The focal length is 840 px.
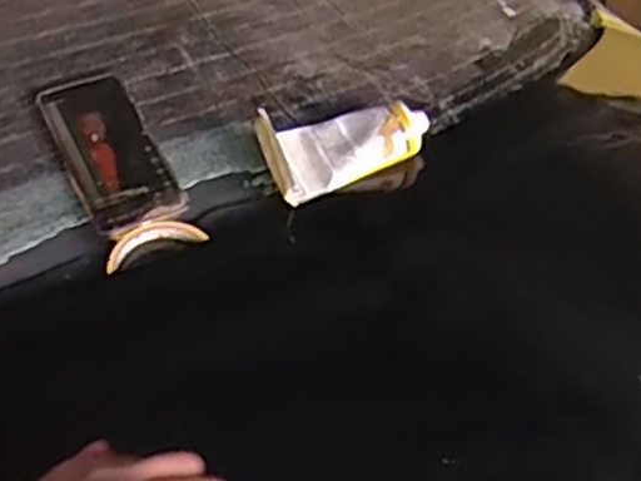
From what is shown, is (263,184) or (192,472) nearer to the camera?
(192,472)

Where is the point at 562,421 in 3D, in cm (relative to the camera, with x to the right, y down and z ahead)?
(15.0, 11.2, 51.9)

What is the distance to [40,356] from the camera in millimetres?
590

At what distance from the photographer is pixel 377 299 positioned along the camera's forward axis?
59.9 cm

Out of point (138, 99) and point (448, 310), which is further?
point (138, 99)

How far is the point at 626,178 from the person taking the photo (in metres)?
0.712

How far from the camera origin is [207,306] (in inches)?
24.03

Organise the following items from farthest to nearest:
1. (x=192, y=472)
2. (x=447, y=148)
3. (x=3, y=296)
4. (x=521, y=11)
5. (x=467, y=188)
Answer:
(x=521, y=11), (x=447, y=148), (x=467, y=188), (x=3, y=296), (x=192, y=472)

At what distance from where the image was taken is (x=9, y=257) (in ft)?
2.119

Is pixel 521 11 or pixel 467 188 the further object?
pixel 521 11

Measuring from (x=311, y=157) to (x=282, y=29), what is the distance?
17.2 centimetres

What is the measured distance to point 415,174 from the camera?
751mm

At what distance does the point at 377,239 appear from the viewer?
0.654 metres

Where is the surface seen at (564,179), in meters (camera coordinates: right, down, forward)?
(0.203, -0.051, 0.697)

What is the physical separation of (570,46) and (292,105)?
35.5 cm

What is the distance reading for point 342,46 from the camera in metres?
0.813

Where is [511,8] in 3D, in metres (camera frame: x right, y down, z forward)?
(0.214, -0.260, 0.937)

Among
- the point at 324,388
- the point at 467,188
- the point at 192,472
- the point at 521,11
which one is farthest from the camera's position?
the point at 521,11

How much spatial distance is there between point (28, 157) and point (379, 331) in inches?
12.97

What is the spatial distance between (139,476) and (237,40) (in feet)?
1.605

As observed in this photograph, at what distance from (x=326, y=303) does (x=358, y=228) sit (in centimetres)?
9.0

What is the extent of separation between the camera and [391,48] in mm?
829

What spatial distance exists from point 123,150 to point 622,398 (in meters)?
0.423
